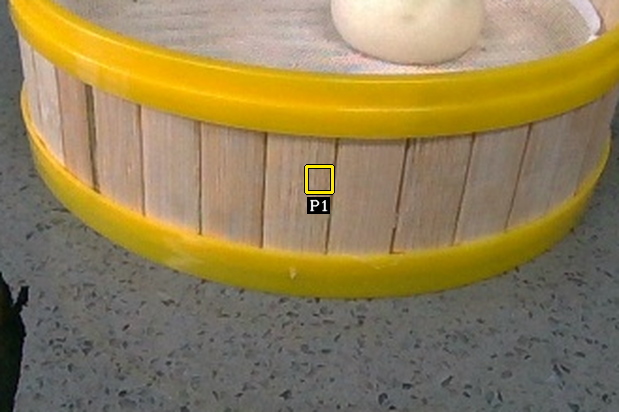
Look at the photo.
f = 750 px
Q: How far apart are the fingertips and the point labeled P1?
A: Roughly 89mm
